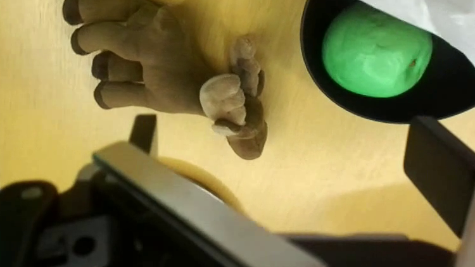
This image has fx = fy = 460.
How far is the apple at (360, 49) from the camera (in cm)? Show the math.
Actual size: about 7.7 cm
Opposite edges: (324, 33), (422, 76)
Size in the image = sqrt((422 - 324)^2 + (76 - 33)^2) = 107 px
Distance from the camera = focal length * actual size / size in the image = 460 * 7.7 / 107 = 33.1 cm
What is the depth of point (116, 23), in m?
0.42
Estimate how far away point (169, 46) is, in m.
0.41
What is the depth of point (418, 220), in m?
0.53
